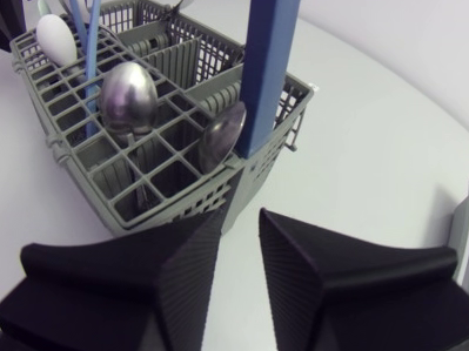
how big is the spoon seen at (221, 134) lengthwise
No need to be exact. 32 millimeters
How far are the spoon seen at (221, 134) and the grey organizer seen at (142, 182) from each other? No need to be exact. 38 millimeters
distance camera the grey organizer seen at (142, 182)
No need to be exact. 103 millimeters
